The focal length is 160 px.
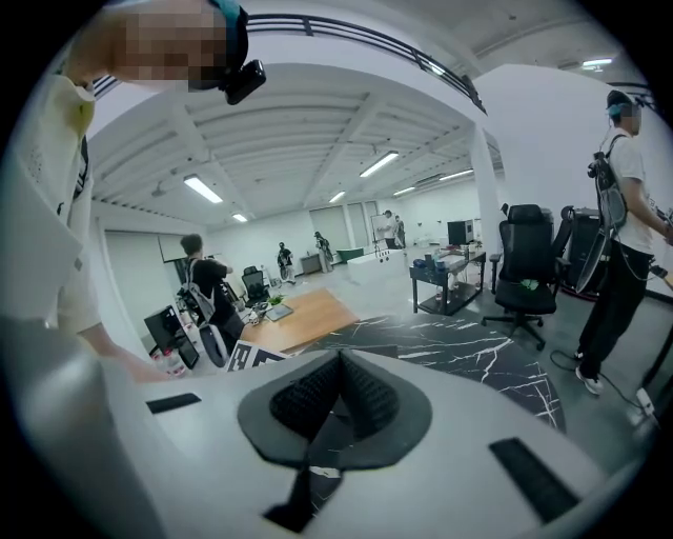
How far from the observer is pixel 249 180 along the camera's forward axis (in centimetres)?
272.9

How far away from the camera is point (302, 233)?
5.006 m

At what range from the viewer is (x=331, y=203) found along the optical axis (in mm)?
5093

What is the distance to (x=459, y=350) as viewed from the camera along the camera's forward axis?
0.421 metres

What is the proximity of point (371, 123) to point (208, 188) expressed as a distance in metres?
2.630

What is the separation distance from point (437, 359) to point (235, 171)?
3420 mm

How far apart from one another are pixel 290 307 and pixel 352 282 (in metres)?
2.608

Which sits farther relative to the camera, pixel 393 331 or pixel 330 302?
pixel 330 302

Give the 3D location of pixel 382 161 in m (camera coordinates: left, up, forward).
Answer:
(-0.803, 2.062, 2.615)

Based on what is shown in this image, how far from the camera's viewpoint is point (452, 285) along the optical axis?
2.027 metres

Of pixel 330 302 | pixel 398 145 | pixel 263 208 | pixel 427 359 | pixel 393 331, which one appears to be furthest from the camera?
pixel 263 208

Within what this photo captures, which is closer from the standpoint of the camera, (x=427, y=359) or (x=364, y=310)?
(x=427, y=359)

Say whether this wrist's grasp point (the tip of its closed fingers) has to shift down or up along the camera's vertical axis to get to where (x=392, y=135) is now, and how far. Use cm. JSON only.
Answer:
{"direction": "up", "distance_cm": 241.3}

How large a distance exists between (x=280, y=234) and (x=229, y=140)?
3.440 m

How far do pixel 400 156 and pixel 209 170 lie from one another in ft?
12.463

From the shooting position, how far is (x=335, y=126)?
1.816 meters

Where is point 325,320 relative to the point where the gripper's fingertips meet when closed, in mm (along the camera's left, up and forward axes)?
(118, -385, 1249)

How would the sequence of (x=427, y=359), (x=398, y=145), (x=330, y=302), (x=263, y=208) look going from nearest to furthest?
(x=427, y=359) < (x=330, y=302) < (x=398, y=145) < (x=263, y=208)

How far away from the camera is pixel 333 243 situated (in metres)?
5.291

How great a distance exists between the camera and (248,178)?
2.630 metres

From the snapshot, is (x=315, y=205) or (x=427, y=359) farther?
(x=315, y=205)

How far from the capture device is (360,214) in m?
5.261

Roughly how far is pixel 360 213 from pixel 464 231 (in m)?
3.448

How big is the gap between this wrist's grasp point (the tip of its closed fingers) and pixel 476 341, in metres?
0.605

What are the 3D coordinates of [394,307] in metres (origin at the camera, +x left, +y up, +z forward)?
(-0.933, -0.631, 2.579)

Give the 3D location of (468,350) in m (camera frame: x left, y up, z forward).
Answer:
(-0.422, -0.261, 0.406)

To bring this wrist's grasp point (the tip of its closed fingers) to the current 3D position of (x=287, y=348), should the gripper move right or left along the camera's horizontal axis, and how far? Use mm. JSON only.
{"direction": "left", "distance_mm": 370}
